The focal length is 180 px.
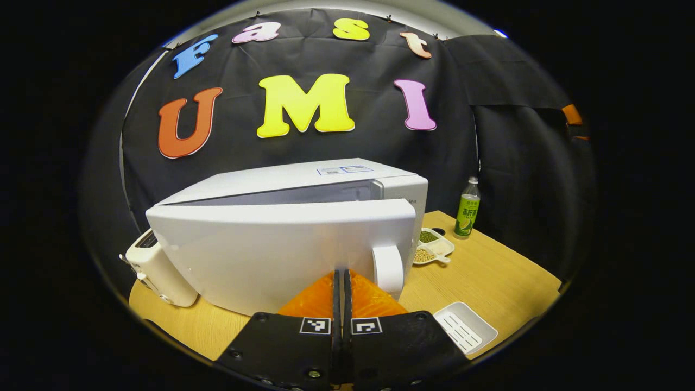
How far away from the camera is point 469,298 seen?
22.3 centimetres

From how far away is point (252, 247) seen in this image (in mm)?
121

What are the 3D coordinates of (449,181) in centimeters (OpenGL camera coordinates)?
(49.2, 9.1, -71.8)

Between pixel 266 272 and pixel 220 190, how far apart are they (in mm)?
142

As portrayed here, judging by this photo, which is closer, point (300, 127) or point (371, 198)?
point (371, 198)

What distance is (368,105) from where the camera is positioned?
0.599 meters

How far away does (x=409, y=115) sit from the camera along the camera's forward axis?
0.618 metres

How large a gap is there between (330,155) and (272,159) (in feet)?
0.678

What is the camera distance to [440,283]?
28.9 centimetres

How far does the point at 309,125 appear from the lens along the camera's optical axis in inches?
21.96

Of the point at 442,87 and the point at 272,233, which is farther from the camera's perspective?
the point at 442,87

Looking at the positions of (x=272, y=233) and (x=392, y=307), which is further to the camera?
(x=272, y=233)

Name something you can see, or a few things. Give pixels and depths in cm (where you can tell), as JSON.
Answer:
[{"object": "green-labelled bottle", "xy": [467, 214], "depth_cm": 38.6}, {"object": "wooden table", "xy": [488, 271]}, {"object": "white slotted tray", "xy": [467, 327]}, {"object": "white microwave", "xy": [304, 182], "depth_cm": 20.9}, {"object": "white handle", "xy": [387, 270], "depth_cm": 11.9}, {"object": "white toaster", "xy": [157, 269]}]

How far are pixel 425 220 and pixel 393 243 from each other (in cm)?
50.2

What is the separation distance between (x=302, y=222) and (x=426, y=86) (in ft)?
2.809

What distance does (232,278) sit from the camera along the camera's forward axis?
131 millimetres

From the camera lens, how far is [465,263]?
1.072ft

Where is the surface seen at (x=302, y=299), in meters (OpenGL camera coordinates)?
(-0.029, -0.075, -0.092)
